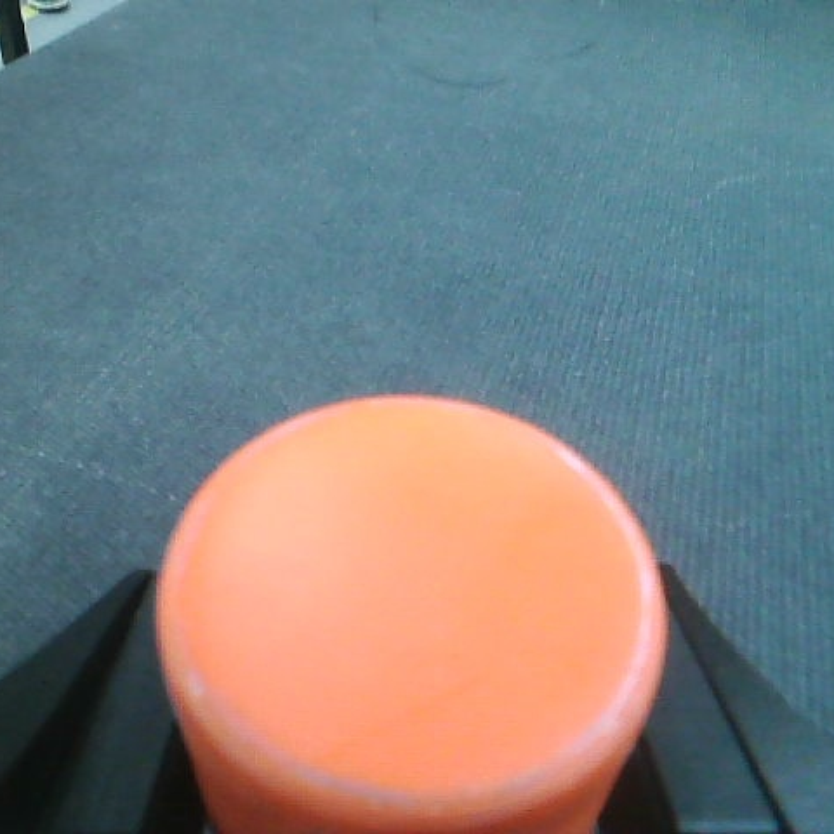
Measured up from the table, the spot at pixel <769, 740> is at 7 cm.
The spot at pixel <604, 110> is 0 cm above the table.
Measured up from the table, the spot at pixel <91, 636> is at 6 cm.
